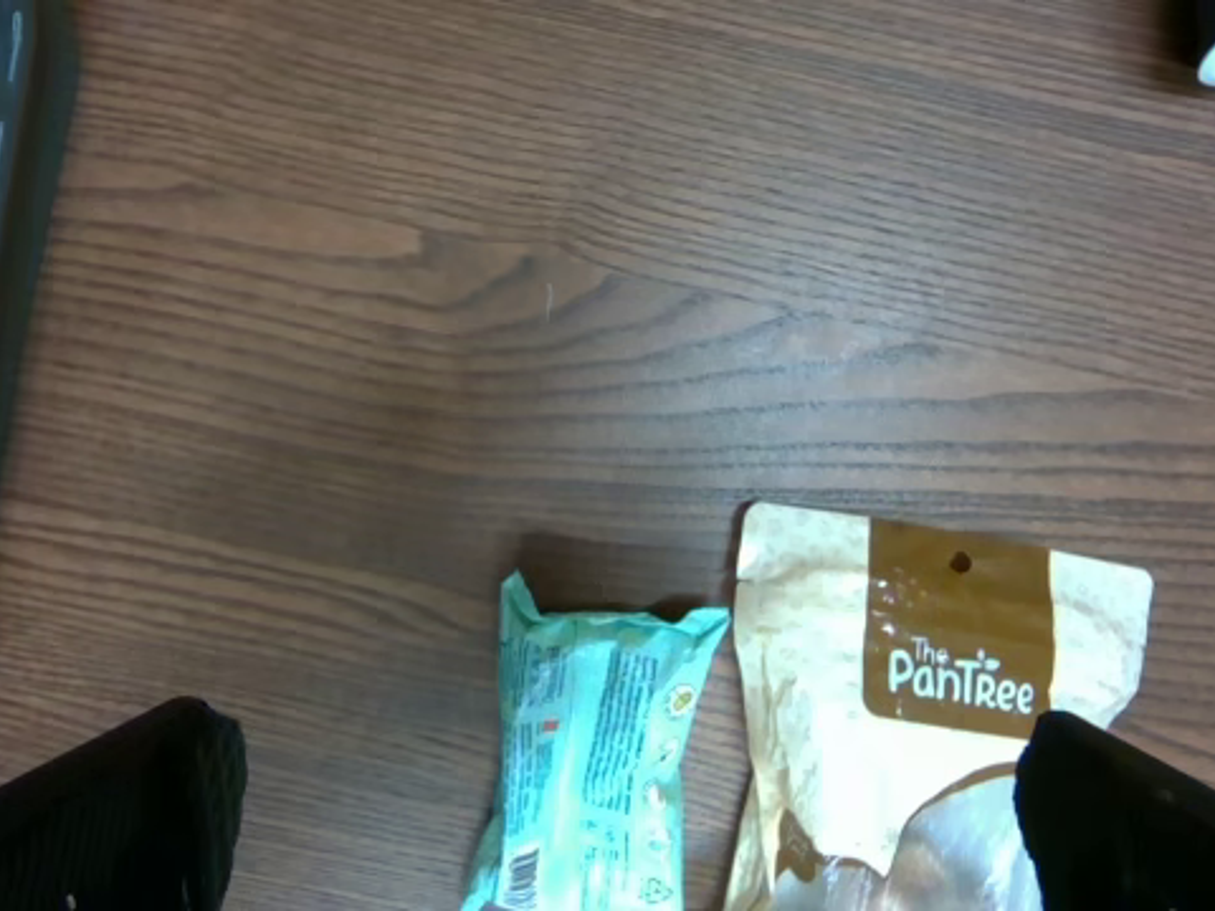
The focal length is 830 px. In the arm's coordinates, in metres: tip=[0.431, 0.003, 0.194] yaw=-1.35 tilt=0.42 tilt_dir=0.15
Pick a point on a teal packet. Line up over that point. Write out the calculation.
Teal packet: pixel (601, 671)
Where the gripper would land: (601, 530)
Gap right in the picture ≈ 0.000 m
Gap up in the picture ≈ -0.042 m
Picture right, in the arm's axes = (cos(yaw), sin(yaw)) = (cos(-1.35), sin(-1.35)) = (0.219, -0.976)
Picture up, in the arm's axes = (-sin(yaw), cos(yaw)) = (0.976, 0.219)
Move = gap right * picture right + gap up * picture up = 0.000 * (0.219, -0.976) + (-0.042) * (0.976, 0.219) = (-0.041, -0.009) m
Target = tip + move = (0.431, 0.003) + (-0.041, -0.009) = (0.390, -0.006) m
Length of the move = sqrt((-0.041)^2 + (-0.009)^2) = 0.042 m
Already lined up (within 0.02 m)? 0.042 >= 0.02, so no
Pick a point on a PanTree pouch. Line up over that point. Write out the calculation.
PanTree pouch: pixel (920, 633)
Where the gripper would land: (601, 530)
Gap right in the picture ≈ 0.107 m
Gap up in the picture ≈ -0.031 m
Picture right, in the arm's axes = (cos(yaw), sin(yaw)) = (cos(-1.35), sin(-1.35)) = (0.219, -0.976)
Picture up, in the arm's axes = (-sin(yaw), cos(yaw)) = (0.976, 0.219)
Move = gap right * picture right + gap up * picture up = 0.107 * (0.219, -0.976) + (-0.031) * (0.976, 0.219) = (-0.007, -0.111) m
Target = tip + move = (0.431, 0.003) + (-0.007, -0.111) = (0.424, -0.108) m
Length of the move = sqrt((-0.007)^2 + (-0.111)^2) = 0.111 m
Already lined up (within 0.02 m)? 0.111 >= 0.02, so no
